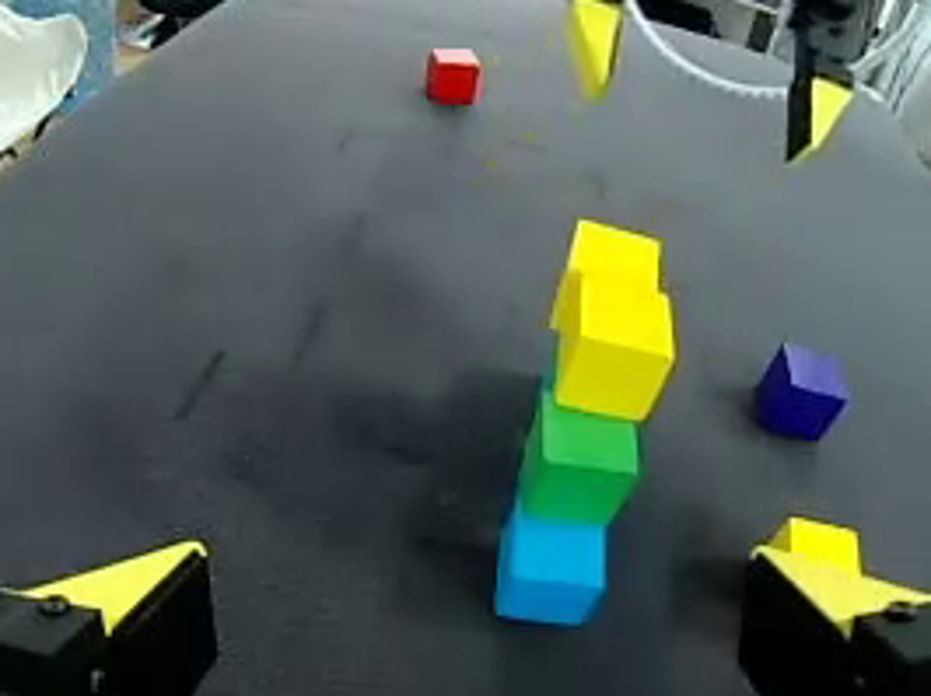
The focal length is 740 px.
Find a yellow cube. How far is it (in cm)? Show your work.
Location: (617, 351)
Edge pixels: (609, 413), (625, 278)
Apparent size = sqrt((625 - 609)^2 + (413 - 278)^2) = 136 px
Physical size: about 4.3 cm
Depth = focal length * physical size / apparent size = 740 * 4.3 / 136 = 23.4 cm
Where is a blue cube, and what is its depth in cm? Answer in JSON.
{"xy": [554, 561], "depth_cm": 22.0}
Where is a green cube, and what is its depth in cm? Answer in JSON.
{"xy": [575, 480], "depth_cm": 21.8}
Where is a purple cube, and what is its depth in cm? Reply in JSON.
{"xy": [803, 386], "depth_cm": 30.5}
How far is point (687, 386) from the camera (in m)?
0.34
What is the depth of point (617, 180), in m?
0.48
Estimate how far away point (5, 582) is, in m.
0.20
